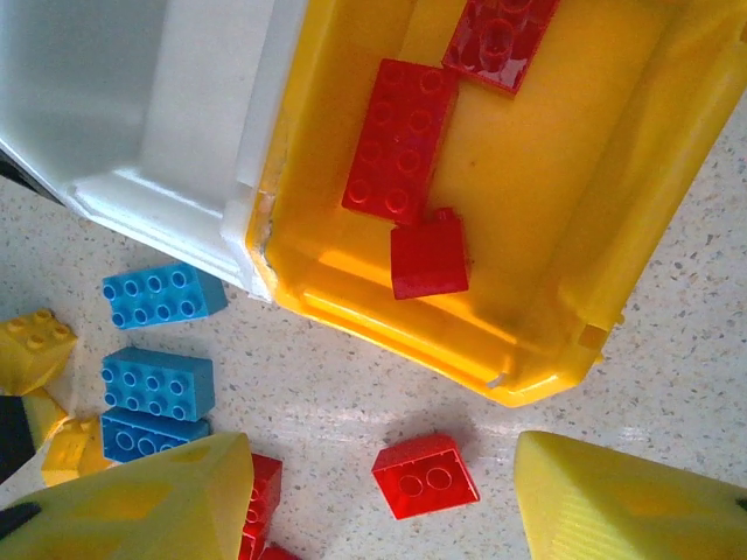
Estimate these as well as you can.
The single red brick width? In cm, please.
4.7 cm
